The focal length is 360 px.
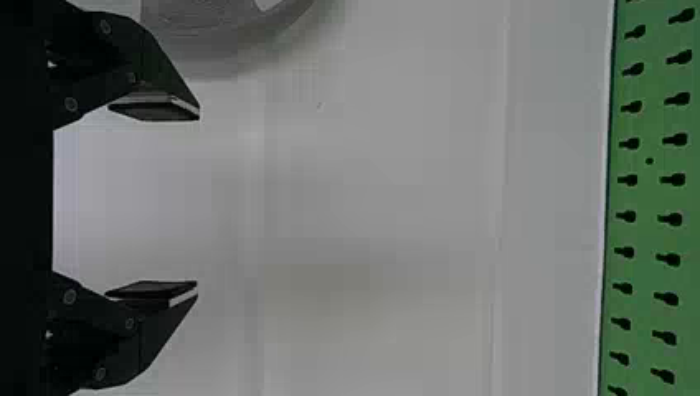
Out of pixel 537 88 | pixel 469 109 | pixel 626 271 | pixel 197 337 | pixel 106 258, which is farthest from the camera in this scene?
pixel 626 271

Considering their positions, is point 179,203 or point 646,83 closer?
point 179,203

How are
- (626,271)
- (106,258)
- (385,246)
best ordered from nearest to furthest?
(106,258) → (385,246) → (626,271)

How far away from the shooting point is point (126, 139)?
26.9 centimetres

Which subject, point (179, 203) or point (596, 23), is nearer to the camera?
point (179, 203)

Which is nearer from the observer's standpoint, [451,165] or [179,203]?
[179,203]

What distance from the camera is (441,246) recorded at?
39.3cm

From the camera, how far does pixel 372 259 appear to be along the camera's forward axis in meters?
0.36

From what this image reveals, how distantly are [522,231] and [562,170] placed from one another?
10.5cm

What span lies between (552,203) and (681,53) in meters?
0.23

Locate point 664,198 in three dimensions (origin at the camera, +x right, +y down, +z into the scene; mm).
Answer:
(396, -3, 446)

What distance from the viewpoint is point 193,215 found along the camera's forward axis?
29.0 centimetres

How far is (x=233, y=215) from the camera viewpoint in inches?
11.90

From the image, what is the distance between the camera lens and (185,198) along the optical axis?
28.7 cm

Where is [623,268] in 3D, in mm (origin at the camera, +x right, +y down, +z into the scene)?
(376, 93, 488)

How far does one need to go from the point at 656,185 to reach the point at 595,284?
0.16m

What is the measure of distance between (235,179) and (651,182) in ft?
1.68

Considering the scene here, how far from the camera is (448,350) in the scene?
40.4 centimetres

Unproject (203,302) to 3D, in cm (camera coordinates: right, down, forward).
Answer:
(-12.3, 8.5, 29.6)

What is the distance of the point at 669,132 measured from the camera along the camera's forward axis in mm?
441

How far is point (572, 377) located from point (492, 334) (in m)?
0.18

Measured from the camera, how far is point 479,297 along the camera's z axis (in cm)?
42.1

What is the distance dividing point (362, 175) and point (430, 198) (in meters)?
0.08
